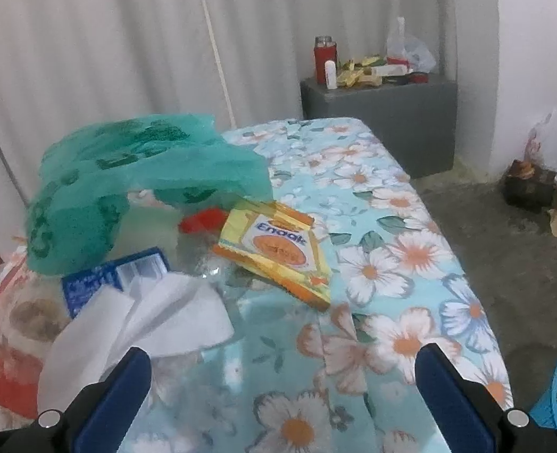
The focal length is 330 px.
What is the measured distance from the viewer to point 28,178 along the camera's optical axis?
115.3 centimetres

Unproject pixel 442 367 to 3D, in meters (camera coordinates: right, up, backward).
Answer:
(0.050, -0.041, -0.083)

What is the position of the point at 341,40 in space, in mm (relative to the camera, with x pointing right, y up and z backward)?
(258, 783, -1194)

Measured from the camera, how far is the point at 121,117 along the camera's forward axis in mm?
1151

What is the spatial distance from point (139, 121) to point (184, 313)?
0.497 feet

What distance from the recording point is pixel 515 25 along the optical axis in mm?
803

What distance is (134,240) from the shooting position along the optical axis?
24.8 centimetres

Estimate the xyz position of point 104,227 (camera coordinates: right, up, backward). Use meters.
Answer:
(-0.119, 0.002, -0.201)

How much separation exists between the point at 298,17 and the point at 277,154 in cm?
95.8

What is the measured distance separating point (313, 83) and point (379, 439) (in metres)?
1.210

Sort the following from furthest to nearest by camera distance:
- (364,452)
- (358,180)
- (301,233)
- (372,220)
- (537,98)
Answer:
(537,98)
(358,180)
(372,220)
(301,233)
(364,452)

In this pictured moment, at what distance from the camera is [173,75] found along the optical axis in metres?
1.073

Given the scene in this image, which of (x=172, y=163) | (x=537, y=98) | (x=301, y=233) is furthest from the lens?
(x=537, y=98)

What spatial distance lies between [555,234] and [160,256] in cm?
125.8

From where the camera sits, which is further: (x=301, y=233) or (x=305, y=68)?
(x=305, y=68)

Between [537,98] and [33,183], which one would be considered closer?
[537,98]

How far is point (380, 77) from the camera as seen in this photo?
1044 mm

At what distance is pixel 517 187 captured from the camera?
3.225 feet

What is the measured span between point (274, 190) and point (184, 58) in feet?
3.037

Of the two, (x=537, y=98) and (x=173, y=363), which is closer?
(x=173, y=363)

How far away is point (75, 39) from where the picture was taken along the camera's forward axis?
91.5cm

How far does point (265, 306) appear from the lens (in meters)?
0.252

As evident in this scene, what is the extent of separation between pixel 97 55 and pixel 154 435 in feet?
4.205
